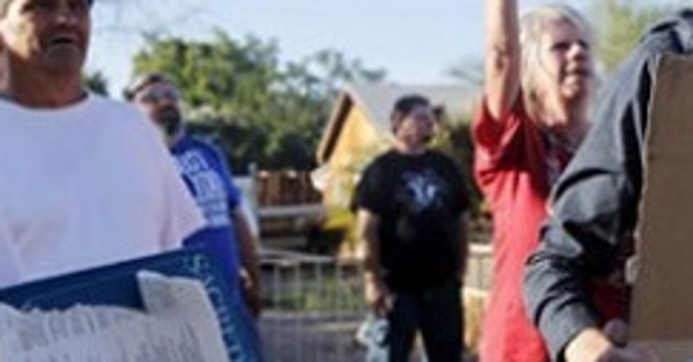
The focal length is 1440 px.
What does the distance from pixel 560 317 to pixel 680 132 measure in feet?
1.41

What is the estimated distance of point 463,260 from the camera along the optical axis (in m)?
8.71

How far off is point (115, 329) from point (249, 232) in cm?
553

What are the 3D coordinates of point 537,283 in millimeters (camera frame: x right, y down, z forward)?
(331, 178, 2471)

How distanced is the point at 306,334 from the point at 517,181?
439 inches

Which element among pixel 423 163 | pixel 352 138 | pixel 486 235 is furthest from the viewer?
pixel 352 138

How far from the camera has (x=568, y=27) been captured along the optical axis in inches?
157

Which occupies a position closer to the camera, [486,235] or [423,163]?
[423,163]

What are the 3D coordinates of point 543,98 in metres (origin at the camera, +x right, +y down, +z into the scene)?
(0.54, -0.23, 3.91)

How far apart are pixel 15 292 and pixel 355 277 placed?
13835 mm

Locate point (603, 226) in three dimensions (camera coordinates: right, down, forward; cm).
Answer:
(44, 8, 246)

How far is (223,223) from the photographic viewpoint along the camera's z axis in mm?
6418

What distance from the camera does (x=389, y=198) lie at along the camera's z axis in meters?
8.58

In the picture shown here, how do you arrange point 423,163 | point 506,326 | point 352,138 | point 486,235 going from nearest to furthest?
point 506,326
point 423,163
point 486,235
point 352,138

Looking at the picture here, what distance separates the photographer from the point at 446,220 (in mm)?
8533

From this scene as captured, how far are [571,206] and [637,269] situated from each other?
1.43ft

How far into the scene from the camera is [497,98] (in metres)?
3.74

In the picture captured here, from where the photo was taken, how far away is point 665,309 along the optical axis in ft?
6.87

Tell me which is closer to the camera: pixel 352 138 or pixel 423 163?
pixel 423 163

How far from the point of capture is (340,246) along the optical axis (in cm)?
3278

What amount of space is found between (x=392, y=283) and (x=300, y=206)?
107ft

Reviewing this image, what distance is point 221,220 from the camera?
6.44 metres
